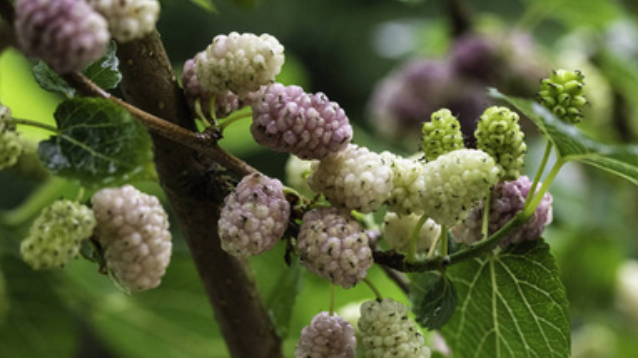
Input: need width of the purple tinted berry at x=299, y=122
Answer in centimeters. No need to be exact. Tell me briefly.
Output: The purple tinted berry at x=299, y=122 is roughly 1 centimeter across.
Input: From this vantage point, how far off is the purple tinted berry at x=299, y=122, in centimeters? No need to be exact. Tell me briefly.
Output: The estimated depth of the purple tinted berry at x=299, y=122 from the camera is 29 centimeters.
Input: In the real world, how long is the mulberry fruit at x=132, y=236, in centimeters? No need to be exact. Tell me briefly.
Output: From one end to the other, the mulberry fruit at x=132, y=236 is roughly 2 centimeters.
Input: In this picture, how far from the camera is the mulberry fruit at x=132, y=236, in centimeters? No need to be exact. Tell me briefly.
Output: The depth of the mulberry fruit at x=132, y=236 is 29 centimeters.
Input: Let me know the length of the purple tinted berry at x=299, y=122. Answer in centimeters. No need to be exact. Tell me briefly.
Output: The physical length of the purple tinted berry at x=299, y=122 comes to roughly 2 centimeters.
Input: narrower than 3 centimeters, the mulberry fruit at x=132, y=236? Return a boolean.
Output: True
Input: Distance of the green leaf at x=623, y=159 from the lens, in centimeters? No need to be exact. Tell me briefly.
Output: From where the picture was taken, the green leaf at x=623, y=159 is about 28 centimeters away.
